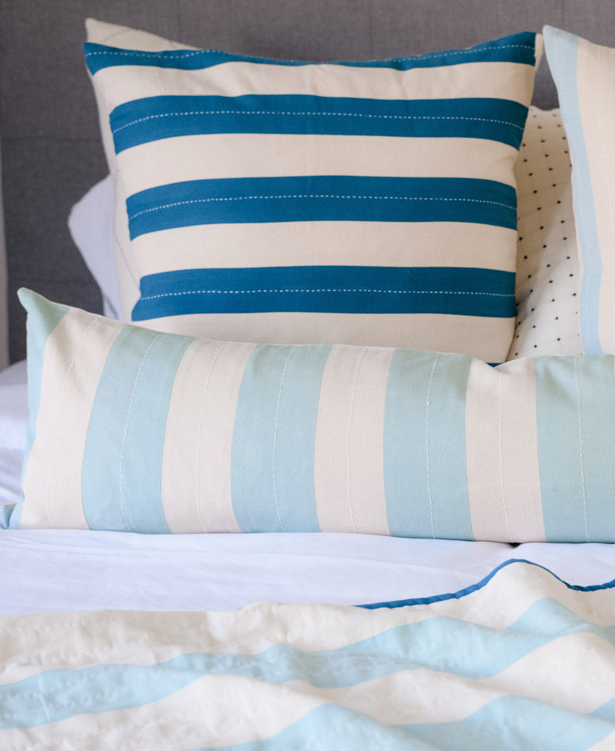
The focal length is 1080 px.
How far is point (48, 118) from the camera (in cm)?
173.8
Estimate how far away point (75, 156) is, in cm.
175.1
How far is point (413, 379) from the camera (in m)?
1.11
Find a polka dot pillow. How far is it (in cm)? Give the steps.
Position in the image: (545, 242)
Opposite edges: (543, 111), (547, 352)
Apparent size = √((547 − 543)² + (352 − 111)²) = 241 px
Real size ≈ 31.0 cm
Depth = focal length × real size / apparent size = 1080 × 31.0 / 241 = 138.9 cm
